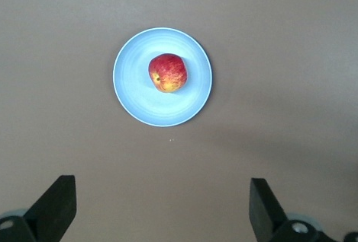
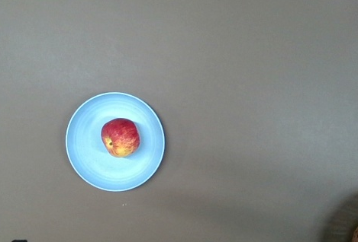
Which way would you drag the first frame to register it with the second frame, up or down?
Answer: down
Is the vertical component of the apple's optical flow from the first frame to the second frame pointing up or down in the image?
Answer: down
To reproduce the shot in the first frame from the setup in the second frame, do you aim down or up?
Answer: down
